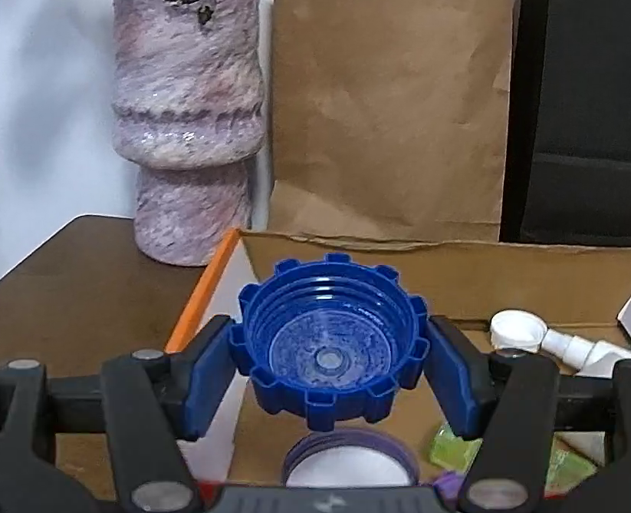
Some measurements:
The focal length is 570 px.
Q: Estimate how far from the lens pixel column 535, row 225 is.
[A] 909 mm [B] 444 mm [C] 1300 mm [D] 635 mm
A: B
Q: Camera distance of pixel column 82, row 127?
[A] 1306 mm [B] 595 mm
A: B
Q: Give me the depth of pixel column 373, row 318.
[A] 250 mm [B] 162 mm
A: B
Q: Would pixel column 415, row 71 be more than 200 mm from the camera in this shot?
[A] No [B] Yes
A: B
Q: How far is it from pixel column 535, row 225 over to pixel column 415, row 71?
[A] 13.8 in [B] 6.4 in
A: B
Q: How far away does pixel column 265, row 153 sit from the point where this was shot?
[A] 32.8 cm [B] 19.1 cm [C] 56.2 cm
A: C
